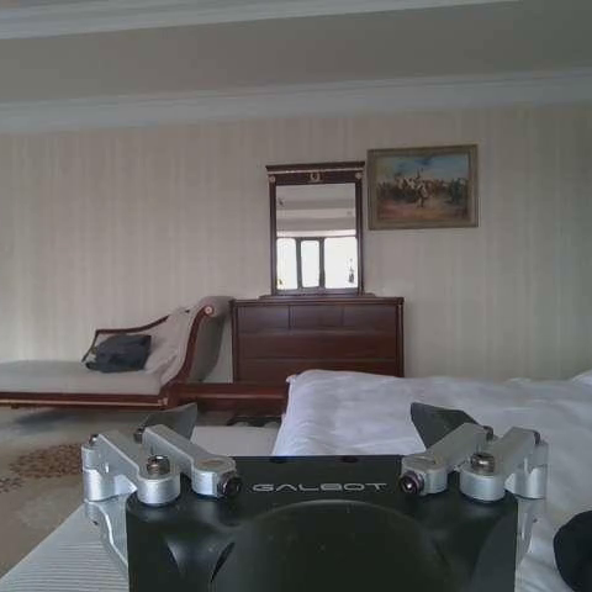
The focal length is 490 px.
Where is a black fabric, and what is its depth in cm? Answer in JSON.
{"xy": [123, 352], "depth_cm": 331.5}
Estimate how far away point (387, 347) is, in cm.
320.8
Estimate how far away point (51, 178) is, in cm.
390.6
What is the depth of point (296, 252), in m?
3.686
